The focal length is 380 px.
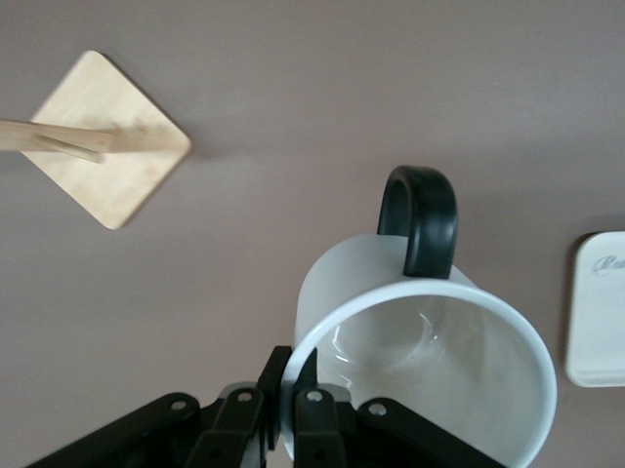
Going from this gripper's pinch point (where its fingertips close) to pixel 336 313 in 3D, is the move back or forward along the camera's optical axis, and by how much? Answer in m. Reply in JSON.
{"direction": "back", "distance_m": 0.042}

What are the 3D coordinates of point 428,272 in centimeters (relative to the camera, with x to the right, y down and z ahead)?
(3.8, 1.2, 12.7)

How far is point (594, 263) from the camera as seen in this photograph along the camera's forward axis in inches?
19.48

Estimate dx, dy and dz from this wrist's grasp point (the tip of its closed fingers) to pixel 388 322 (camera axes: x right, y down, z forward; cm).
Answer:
(5.0, -1.7, 4.1)

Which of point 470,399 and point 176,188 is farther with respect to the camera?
point 176,188

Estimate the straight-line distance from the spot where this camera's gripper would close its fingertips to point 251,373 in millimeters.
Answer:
407

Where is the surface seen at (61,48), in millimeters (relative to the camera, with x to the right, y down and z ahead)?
(-308, -230, 454)

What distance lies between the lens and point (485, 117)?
1.524 feet

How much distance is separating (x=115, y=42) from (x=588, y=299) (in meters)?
0.689

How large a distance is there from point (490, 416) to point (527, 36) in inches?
18.19

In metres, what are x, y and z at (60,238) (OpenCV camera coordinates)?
(-0.342, 0.000, 0.503)

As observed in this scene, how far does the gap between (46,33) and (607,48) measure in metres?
0.670

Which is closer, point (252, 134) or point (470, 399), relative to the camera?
point (470, 399)

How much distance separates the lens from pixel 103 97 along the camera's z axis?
45.5cm

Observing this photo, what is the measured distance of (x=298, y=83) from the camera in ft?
1.507

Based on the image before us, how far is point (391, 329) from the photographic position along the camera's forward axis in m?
0.207

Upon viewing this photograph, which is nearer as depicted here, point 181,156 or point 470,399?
point 470,399

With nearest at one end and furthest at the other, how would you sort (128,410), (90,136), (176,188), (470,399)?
(470,399), (90,136), (176,188), (128,410)

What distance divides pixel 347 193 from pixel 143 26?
0.317 m

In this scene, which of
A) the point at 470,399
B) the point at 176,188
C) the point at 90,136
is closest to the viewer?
the point at 470,399

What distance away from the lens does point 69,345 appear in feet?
1.752

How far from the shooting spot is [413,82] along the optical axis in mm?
457

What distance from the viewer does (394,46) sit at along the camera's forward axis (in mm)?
449

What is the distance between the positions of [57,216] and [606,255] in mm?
727

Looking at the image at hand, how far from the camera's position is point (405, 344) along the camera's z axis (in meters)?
0.210

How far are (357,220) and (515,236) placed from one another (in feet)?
0.683

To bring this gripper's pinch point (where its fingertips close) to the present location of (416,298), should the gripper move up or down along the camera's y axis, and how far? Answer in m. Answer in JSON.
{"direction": "up", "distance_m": 0.030}
